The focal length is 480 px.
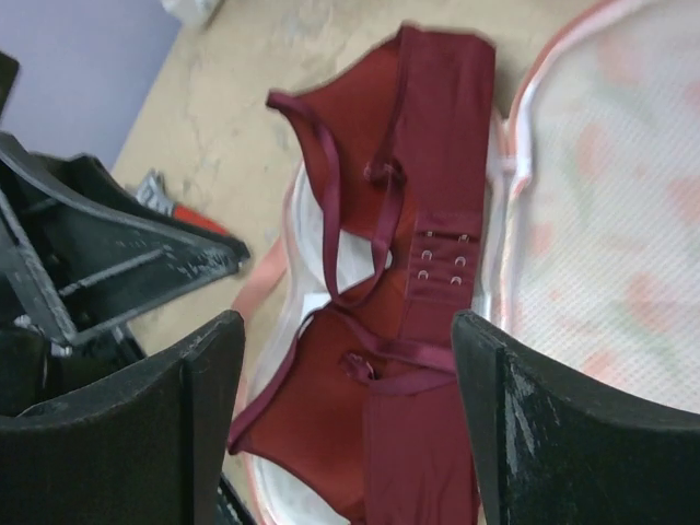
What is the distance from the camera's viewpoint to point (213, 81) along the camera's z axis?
52.5cm

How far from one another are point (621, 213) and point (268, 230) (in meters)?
0.271

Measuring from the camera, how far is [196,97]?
53.9cm

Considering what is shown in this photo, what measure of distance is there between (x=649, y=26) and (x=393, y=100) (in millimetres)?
148

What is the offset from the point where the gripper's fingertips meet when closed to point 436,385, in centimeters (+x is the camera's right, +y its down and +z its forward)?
(4.6, 4.7, 9.8)

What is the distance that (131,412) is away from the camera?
0.075 meters

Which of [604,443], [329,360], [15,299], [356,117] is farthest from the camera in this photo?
[356,117]

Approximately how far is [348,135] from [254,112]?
0.571ft

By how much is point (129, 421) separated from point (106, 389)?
15mm

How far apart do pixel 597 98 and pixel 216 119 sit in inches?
14.67

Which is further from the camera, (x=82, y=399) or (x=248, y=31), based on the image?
(x=248, y=31)

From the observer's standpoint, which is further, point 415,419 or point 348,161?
point 348,161

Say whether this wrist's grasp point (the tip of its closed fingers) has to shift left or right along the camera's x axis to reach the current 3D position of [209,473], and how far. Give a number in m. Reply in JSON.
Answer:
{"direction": "left", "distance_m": 0.033}

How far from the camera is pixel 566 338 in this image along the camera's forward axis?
25.1 cm

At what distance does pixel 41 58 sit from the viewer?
56.1 cm

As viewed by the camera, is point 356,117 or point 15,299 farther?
point 356,117

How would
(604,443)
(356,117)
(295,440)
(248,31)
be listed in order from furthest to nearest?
1. (248,31)
2. (356,117)
3. (295,440)
4. (604,443)

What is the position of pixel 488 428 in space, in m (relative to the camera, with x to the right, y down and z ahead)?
(0.033, 0.040, 0.113)

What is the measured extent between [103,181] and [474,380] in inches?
10.20

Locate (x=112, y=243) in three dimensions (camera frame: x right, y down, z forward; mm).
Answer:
(-111, -9, 220)

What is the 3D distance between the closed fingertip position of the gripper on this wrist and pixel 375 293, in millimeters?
139

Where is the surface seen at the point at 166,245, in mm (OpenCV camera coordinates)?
(-87, -8, 224)

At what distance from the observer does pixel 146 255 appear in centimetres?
22.2

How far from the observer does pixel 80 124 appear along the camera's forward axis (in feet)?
2.021

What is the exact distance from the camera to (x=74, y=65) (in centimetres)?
58.4

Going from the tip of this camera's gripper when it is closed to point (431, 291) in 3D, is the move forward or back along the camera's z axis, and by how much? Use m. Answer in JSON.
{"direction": "forward", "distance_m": 0.116}

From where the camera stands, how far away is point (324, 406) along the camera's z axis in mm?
287
